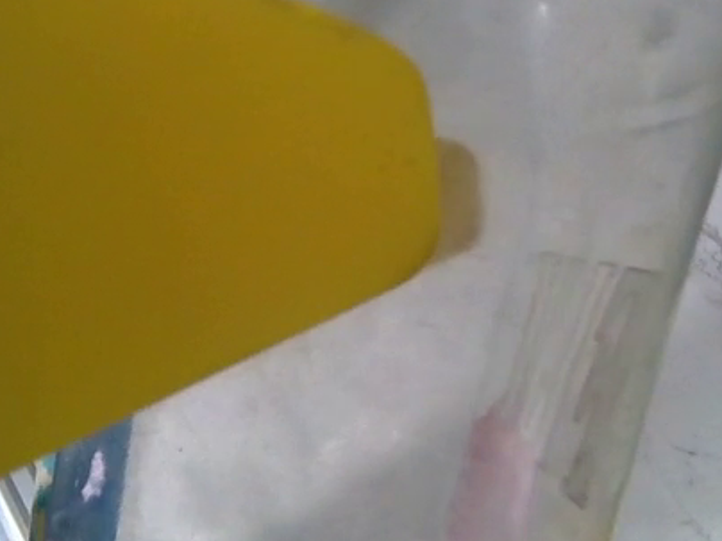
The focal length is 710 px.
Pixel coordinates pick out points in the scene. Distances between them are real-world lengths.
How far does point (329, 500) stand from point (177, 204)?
3.7cm

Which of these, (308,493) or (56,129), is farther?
(308,493)

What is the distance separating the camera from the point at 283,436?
2.33 inches

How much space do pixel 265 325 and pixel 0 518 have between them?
74.0 cm

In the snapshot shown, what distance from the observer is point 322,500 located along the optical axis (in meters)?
0.06

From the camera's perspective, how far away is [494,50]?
0.06 m

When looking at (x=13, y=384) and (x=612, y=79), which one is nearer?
(x=13, y=384)

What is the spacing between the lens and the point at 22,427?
0.03 meters

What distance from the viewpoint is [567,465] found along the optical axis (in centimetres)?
6.1

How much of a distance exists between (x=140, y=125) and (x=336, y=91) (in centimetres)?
1.3

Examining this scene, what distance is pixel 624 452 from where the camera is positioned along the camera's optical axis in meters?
0.06

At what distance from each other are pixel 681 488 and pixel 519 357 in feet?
1.29

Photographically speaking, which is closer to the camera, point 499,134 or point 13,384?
point 13,384

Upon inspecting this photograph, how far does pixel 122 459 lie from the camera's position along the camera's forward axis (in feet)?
0.19

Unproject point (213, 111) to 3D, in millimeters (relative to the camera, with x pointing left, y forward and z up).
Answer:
(8, 37, 8)

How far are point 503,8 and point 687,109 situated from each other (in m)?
0.02

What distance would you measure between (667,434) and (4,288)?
43.9 centimetres

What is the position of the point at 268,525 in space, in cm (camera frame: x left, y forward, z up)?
(0.8, 6.1, -2.3)

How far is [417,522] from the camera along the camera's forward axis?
0.06 m

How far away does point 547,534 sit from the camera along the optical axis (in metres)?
0.06

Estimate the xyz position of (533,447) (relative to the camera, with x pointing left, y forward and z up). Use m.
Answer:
(-0.014, 0.060, -0.015)
